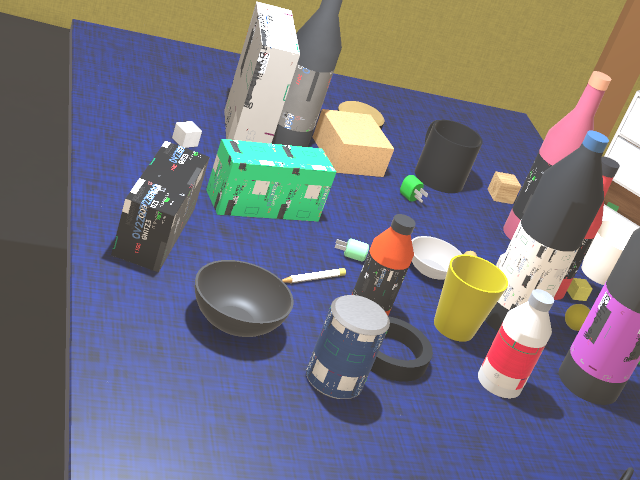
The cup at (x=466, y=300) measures 0.07 meters across.
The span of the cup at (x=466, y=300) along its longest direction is 0.12 meters.
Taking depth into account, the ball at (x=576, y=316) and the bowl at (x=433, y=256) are 0.23 meters apart.
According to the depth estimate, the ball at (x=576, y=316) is 1.67 meters from the camera.
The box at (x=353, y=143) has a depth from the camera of 1.85 meters.
